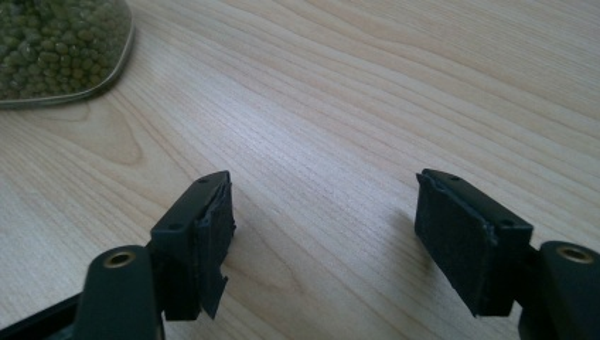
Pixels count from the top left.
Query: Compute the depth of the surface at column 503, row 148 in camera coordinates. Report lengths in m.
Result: 0.141
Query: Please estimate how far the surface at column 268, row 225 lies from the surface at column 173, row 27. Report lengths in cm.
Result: 13.5
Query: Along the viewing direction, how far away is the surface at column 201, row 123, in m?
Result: 0.143
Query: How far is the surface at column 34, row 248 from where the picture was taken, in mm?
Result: 112
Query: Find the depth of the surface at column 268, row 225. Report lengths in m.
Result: 0.119
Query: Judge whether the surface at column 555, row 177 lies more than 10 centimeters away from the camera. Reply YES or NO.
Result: YES
